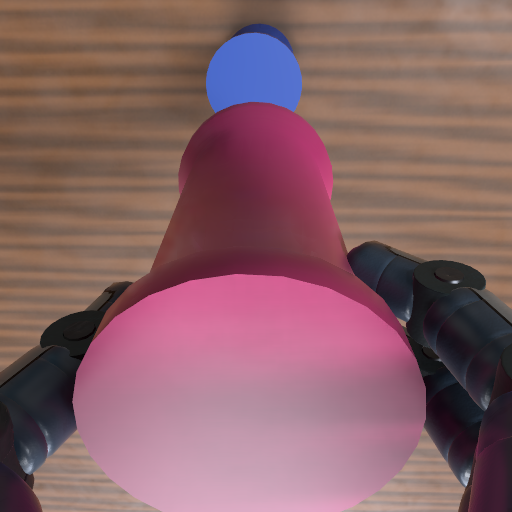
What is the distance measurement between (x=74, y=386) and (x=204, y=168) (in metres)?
0.077

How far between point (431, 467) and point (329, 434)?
67.6 centimetres

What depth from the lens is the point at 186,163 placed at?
18.3 centimetres

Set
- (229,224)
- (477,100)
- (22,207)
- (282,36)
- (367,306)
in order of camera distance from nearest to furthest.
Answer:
(367,306), (229,224), (282,36), (477,100), (22,207)

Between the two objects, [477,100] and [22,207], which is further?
[22,207]

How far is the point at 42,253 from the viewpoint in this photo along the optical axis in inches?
20.48

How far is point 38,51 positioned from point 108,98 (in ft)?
0.228

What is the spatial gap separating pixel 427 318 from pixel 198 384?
44 mm

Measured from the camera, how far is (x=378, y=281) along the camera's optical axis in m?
0.101

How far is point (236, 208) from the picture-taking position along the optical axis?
0.344 ft

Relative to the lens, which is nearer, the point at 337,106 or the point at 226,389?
the point at 226,389

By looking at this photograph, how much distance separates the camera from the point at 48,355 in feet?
0.294

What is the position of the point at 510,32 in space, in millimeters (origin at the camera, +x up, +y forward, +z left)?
(190, 404, -216)

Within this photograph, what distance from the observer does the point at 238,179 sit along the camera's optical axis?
4.79 inches

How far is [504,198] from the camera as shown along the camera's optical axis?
0.474 meters

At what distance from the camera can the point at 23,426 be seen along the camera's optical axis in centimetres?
7.9

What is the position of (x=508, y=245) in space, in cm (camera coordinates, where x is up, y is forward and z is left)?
(1.1, 49.9, -26.4)

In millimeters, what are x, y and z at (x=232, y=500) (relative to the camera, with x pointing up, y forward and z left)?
(-49, 95, 5)

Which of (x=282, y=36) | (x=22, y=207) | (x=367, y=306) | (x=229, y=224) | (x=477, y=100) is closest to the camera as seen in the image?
(x=367, y=306)

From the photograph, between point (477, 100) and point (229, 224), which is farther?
point (477, 100)

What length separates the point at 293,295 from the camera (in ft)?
0.235

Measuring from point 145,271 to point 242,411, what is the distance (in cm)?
46.0

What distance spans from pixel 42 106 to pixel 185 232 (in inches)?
16.16
